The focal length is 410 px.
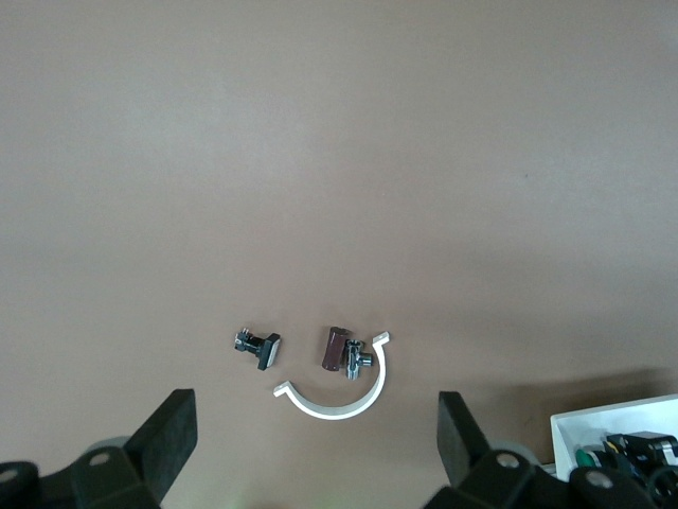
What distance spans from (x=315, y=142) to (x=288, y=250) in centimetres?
16.2

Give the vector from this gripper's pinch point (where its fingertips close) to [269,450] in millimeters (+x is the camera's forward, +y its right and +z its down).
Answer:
(509, -110, 252)

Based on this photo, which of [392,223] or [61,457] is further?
[61,457]

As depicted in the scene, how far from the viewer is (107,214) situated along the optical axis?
0.616m

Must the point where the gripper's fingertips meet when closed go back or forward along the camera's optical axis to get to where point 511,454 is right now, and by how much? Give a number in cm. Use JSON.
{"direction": "back", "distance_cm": 5.4}

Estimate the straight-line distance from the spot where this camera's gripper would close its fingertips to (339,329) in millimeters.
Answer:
468

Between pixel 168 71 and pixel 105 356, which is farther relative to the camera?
pixel 105 356

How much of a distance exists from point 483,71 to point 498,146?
0.104 metres

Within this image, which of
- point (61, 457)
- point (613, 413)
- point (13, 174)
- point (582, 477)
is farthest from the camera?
point (61, 457)

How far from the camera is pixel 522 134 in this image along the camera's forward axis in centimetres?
57.6

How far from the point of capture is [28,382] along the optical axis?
2.186ft

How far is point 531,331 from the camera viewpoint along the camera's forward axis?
0.624m

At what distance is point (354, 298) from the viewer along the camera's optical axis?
62.5 centimetres

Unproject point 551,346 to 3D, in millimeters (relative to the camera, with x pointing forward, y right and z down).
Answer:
(628, 321, 134)

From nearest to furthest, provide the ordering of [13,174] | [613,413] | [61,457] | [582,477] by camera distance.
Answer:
[582,477] < [613,413] < [13,174] < [61,457]

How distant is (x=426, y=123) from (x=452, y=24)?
0.438 feet

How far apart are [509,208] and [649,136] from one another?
215mm

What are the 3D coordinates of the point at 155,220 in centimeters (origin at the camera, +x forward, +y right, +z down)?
(61.5, -28.1, -5.9)

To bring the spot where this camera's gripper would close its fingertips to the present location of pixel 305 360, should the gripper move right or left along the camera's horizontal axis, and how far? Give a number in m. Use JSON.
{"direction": "left", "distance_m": 0.047}

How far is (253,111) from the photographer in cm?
58.3

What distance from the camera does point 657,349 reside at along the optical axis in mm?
623

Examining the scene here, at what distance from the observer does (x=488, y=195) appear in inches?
23.31

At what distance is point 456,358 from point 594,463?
223 millimetres

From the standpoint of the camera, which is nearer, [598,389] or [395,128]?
[395,128]

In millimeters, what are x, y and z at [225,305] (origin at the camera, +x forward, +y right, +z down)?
(634, -181, 72)

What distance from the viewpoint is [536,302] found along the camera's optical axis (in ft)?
2.023

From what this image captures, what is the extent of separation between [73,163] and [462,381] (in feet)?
2.216
